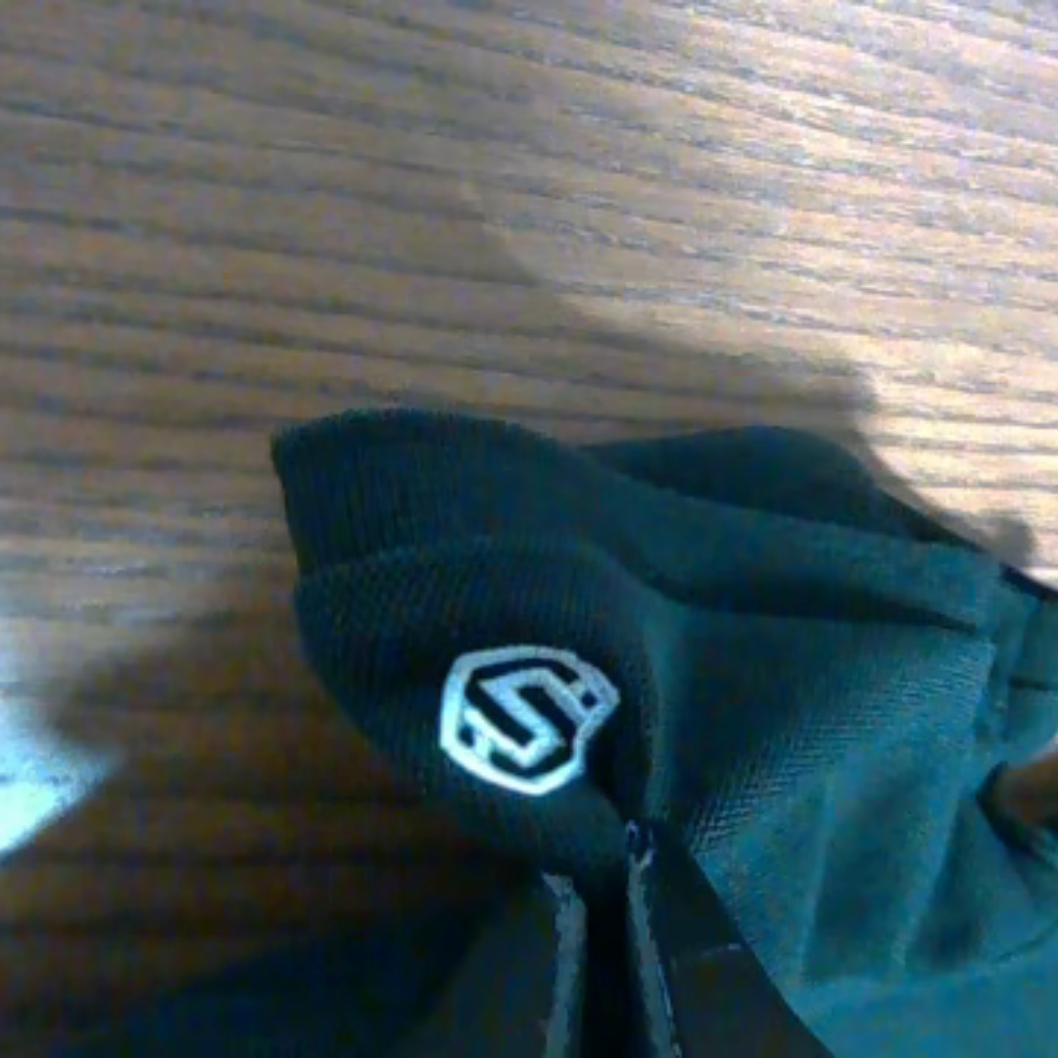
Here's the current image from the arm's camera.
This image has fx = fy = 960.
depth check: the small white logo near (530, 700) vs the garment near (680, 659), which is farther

the garment

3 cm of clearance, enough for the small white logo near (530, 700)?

yes

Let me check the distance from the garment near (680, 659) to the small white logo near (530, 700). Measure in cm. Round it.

4 cm

